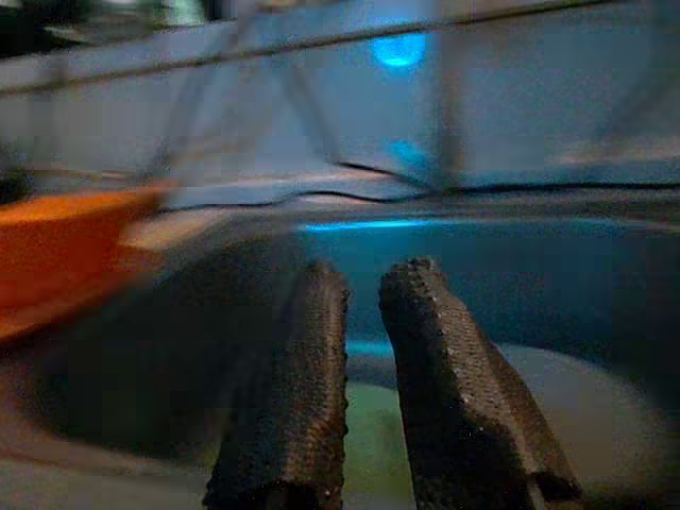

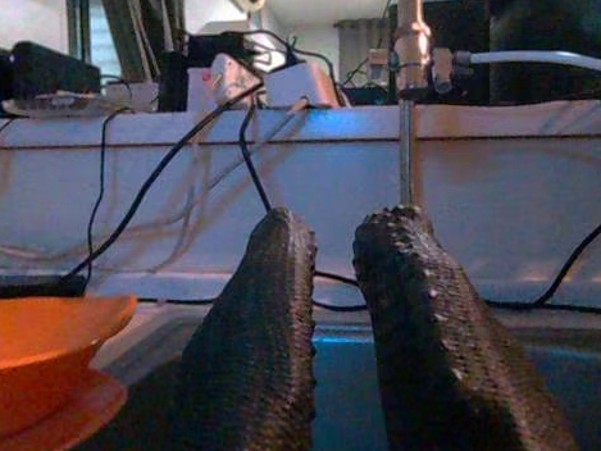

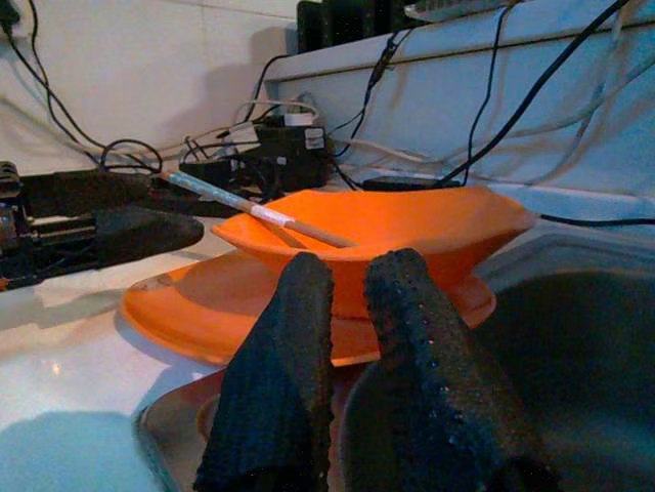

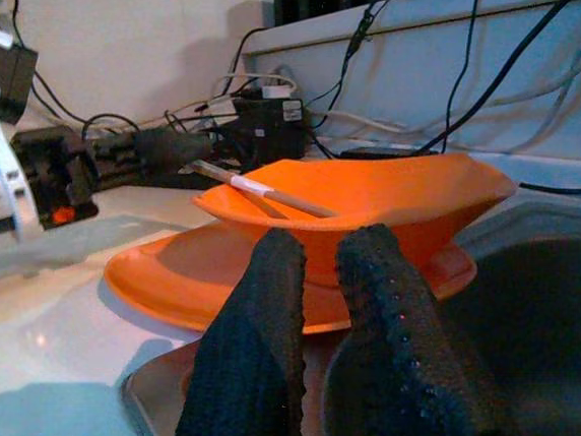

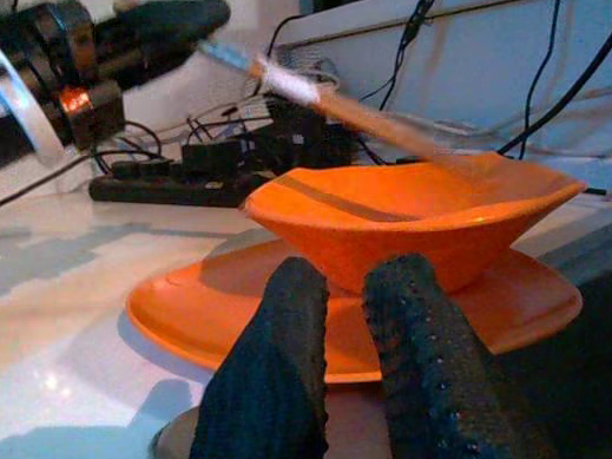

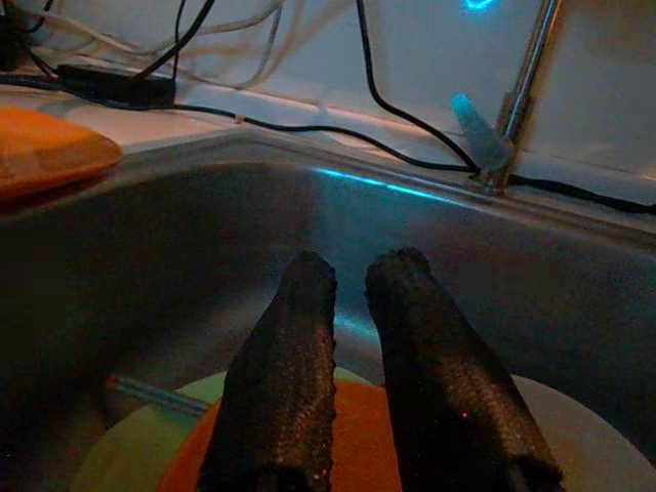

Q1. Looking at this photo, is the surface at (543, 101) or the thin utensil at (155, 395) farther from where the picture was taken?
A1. surface at (543, 101)

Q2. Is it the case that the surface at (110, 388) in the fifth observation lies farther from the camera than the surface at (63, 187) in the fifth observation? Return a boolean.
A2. False

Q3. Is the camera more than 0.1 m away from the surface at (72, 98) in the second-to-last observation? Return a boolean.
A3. True

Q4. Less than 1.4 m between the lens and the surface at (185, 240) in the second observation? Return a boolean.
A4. True

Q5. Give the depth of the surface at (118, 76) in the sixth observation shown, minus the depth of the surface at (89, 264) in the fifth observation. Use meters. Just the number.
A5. 0.10

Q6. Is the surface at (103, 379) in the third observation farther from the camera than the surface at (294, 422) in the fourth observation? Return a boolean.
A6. True

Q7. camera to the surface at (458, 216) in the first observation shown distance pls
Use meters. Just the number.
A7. 0.45

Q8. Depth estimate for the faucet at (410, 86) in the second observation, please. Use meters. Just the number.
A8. 0.34

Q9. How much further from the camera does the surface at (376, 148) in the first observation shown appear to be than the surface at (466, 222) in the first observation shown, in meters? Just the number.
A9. 0.09

